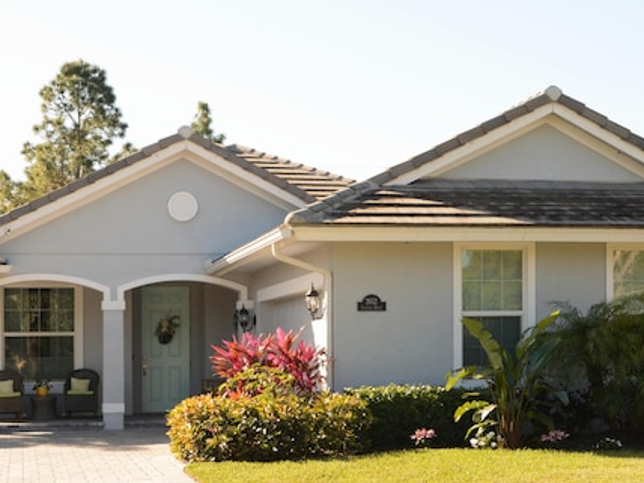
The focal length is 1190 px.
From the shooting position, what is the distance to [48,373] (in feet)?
74.4

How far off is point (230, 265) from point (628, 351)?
7.20 meters

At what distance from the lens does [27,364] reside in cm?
2260

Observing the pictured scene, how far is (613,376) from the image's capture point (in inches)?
569

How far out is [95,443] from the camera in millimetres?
17776

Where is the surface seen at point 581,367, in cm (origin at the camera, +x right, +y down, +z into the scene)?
(332, 162, 1510)

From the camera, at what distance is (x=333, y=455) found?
13959 millimetres

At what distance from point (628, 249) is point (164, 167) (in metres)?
8.74

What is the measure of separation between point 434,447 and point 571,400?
1.93 m

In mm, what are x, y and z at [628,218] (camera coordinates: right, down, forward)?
(4051, -299, 15583)

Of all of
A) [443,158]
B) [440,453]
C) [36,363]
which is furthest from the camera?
[36,363]

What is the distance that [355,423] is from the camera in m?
14.1

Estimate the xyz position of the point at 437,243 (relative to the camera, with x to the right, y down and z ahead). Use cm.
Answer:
(153, 2, 1572)

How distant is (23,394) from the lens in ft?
72.6

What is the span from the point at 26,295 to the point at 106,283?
279cm

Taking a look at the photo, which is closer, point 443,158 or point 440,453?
point 440,453

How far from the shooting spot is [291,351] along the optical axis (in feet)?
51.7

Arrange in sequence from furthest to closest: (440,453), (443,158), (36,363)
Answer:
(36,363)
(443,158)
(440,453)

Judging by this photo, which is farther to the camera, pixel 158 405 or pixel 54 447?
pixel 158 405

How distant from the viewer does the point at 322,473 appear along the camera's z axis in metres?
12.3

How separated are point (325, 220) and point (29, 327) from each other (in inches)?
387

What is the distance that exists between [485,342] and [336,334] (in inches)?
79.7
